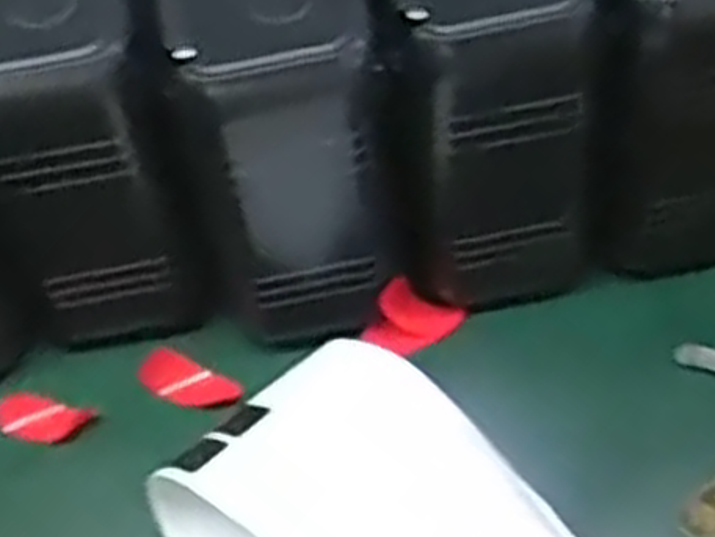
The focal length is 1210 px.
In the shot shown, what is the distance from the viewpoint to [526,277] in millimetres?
529

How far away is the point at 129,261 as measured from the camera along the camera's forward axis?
19.19 inches

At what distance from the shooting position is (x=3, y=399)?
50.2 centimetres

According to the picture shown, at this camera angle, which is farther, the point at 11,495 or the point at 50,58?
the point at 11,495

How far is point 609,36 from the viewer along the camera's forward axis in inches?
17.36

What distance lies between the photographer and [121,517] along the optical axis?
49.1 cm

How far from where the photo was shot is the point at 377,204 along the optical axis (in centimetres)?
47.0

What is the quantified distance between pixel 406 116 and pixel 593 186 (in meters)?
0.099

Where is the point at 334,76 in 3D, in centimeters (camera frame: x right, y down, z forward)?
(-0.7, -6.5, 41.1)

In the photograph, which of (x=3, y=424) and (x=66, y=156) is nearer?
(x=66, y=156)

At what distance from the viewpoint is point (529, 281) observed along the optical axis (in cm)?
53.0

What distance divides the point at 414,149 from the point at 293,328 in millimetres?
103

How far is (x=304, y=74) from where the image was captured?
40.9 centimetres

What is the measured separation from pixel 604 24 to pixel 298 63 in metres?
0.115

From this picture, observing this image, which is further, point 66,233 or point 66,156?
point 66,233

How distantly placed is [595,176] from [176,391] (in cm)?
19.4

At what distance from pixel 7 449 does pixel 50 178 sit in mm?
121

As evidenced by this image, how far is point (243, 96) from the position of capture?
0.410 meters

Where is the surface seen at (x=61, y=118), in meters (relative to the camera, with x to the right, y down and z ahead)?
(-0.102, -0.052, 0.426)

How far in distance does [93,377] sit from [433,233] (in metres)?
0.152

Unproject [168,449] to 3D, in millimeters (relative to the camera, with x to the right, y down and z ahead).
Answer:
(-77, 74, 498)
